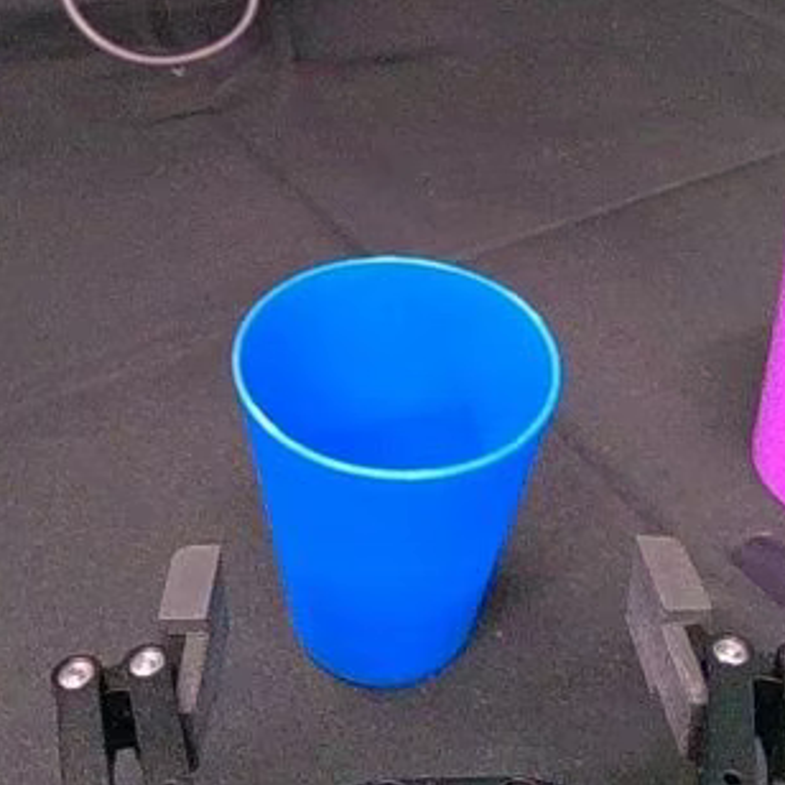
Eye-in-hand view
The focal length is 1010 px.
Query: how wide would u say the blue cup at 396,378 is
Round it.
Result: approximately 0.06 meters
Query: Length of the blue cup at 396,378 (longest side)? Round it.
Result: approximately 0.09 meters
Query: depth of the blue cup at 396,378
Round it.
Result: approximately 0.24 meters
